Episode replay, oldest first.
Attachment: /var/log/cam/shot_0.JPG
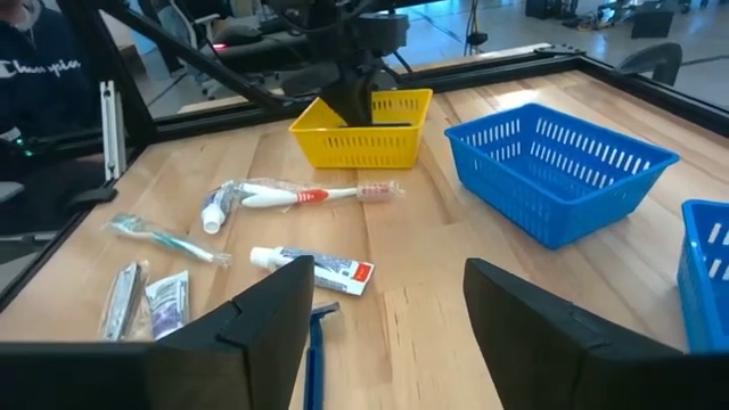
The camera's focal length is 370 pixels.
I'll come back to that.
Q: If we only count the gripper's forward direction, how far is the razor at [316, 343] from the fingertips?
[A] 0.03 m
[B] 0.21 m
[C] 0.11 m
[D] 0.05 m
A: C
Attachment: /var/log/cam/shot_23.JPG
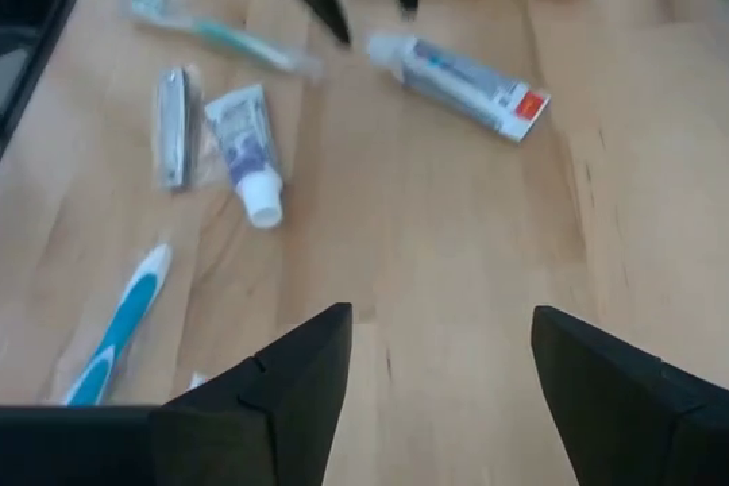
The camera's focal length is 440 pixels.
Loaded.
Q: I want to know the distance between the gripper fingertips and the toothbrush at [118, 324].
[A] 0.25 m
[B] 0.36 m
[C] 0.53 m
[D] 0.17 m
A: D
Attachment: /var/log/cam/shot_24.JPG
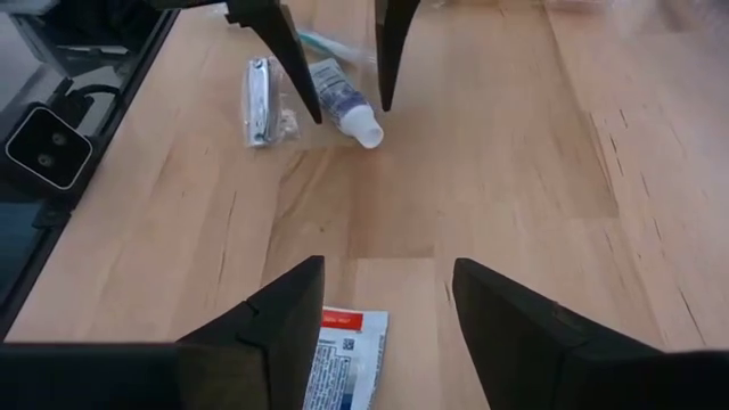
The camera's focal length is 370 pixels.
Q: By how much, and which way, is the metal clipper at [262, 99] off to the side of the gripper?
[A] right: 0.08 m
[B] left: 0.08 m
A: B
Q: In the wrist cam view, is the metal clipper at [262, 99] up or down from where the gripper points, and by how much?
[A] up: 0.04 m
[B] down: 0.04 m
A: A
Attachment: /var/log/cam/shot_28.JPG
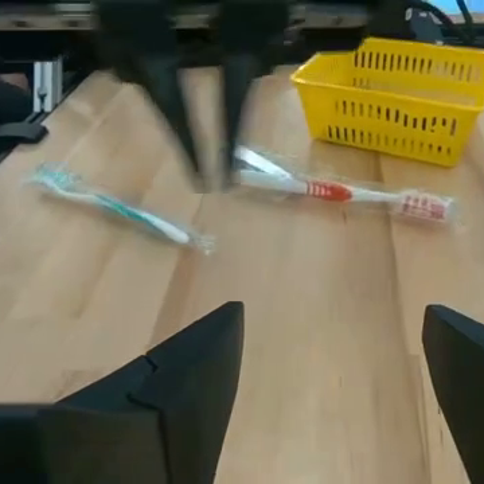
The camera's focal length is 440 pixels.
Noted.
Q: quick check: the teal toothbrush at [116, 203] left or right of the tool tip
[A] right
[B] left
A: B
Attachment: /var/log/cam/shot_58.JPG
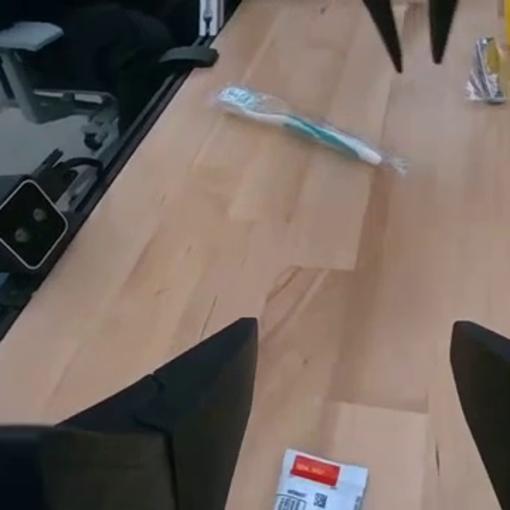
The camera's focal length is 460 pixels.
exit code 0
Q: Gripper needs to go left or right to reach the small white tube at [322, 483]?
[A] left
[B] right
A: A
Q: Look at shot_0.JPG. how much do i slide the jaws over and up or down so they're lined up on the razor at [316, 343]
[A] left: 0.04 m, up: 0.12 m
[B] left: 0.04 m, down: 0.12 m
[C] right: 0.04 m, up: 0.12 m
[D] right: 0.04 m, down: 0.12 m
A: B
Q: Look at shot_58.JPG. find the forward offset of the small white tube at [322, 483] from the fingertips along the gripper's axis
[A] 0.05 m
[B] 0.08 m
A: A
